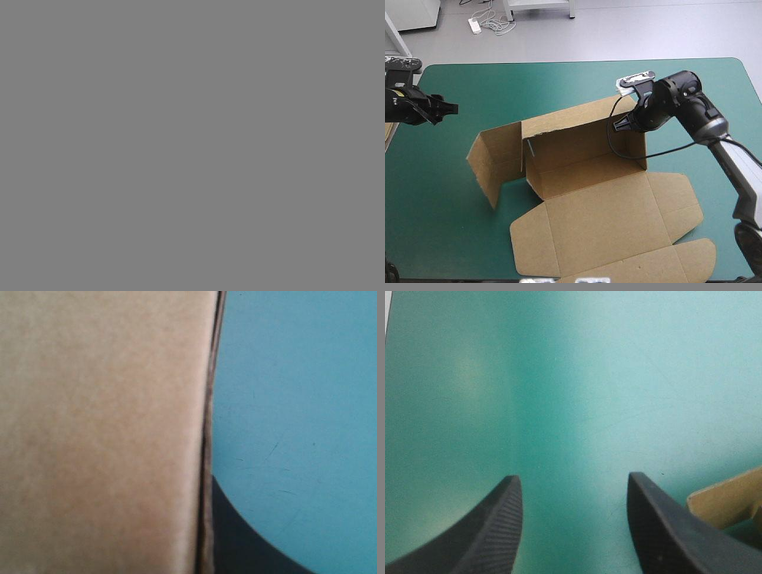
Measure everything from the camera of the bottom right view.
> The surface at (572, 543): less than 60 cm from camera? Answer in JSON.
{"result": true}
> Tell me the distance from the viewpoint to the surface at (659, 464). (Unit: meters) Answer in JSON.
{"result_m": 0.383}
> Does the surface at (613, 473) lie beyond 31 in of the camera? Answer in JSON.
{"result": false}
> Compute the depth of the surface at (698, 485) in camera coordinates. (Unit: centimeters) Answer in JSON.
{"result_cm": 37.2}
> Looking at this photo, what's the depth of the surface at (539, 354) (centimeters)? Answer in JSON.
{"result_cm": 44.1}
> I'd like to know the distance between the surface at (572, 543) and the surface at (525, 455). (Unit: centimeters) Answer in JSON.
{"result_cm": 12.7}
